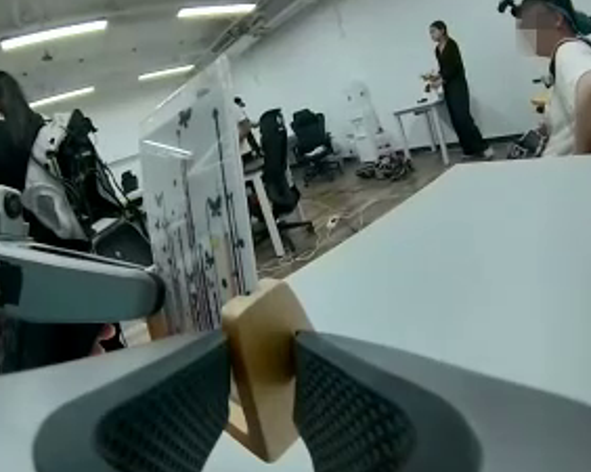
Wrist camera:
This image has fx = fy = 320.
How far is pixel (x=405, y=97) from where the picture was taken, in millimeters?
Pixel (x=405, y=97) lies at roughly 4000 millimeters from the camera.
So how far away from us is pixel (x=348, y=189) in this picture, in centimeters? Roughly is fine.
The distance from the camera to pixel (x=348, y=189) is 380 centimeters.
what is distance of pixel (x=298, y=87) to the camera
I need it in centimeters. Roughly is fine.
From the viewpoint of this photo, pixel (x=298, y=87) is 539 centimeters away.
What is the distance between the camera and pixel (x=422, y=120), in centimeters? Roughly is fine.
Pixel (x=422, y=120) has a depth from the camera of 398 centimeters.
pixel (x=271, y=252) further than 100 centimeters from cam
yes
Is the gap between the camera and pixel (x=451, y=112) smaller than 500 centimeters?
yes
